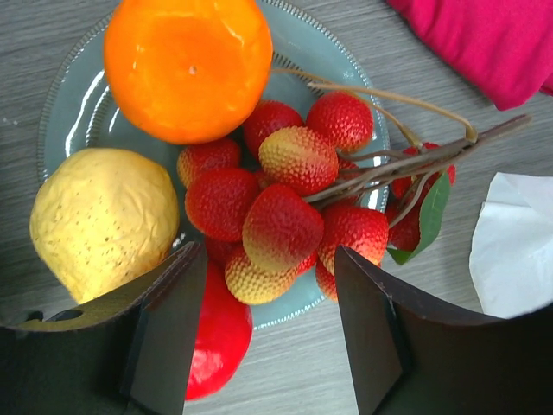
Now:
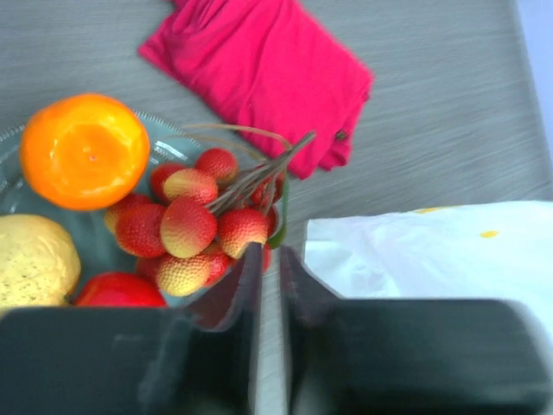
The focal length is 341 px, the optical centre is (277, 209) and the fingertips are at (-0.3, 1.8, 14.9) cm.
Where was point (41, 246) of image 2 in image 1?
[126, 200]
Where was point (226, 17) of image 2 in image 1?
out of view
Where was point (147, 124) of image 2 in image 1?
[274, 13]
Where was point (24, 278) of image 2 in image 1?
[107, 242]
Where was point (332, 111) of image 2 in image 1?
out of view
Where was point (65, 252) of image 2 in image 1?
[157, 205]
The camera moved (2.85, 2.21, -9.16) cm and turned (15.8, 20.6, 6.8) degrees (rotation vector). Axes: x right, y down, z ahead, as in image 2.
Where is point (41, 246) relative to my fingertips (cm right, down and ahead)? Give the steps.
In image 1: (126, 200)
Lens distortion: small
Without the rotation = (126, 200) rotated by (-15.8, -20.6, -6.8) degrees = (-65, 342)
Disparity in x = -65 − 41 = -106 px
Pixels from centre = -65 − 277 = -342 px
Depth = (focal length × move right − pixels from centre × move ahead) / disparity = (341 × 2.85 − (-342) × (-9.16)) / (-106) = (971.85 − 3132.72) / (-106) = -2160.87 / (-106) = 20.4 cm
Right of the camera ≈ -14.4 cm
Down from the camera ≈ 2.3 cm
From the fingertips = (right, down, depth) − fingertips = (-14.4, 2.3, 20.4) − (-0.3, 1.8, 14.9) = (-14.1, 0.5, 5.5) cm
Between the fingers? no
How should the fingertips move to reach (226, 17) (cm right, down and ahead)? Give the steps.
In image 1: out of view, so can't triangulate
Depth ≈ 29.6 cm
Right of the camera = (x − centre x) × depth / focal length = (226 − 277) × 29.6 / 341 = -4.4 cm
Down from the camera = (y − centre y) × depth / focal length = (17 − 209) × 29.6 / 341 = -16.7 cm
From the fingertips = (right, down, depth) − fingertips = (-4.4, -16.7, 29.6) − (-0.3, 1.8, 14.9) = (-4.1, -18.5, 14.7) cm
Between the fingers? no
